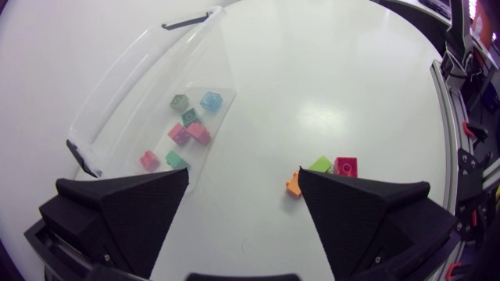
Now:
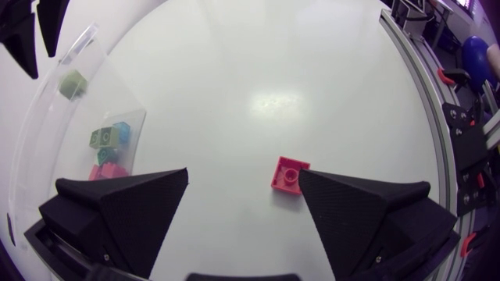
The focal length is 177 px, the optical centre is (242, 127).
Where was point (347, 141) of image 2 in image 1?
[384, 154]
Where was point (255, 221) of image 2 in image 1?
hidden
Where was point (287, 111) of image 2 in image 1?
[349, 121]
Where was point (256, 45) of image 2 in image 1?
[333, 65]
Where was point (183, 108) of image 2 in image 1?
[270, 99]
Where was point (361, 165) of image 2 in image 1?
[390, 173]
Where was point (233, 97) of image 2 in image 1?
[312, 101]
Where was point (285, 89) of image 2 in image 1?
[350, 105]
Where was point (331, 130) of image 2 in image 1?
[376, 143]
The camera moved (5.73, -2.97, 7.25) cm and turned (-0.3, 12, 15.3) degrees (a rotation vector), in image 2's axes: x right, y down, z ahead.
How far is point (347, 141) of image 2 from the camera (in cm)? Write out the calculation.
Same point in image 1: (384, 154)
Lens distortion: too large to triangulate
Estimated depth ≈ 18.3 cm
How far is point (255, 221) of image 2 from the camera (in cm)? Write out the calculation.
Same point in image 1: hidden, so can't triangulate
Estimated depth ≈ 16.7 cm
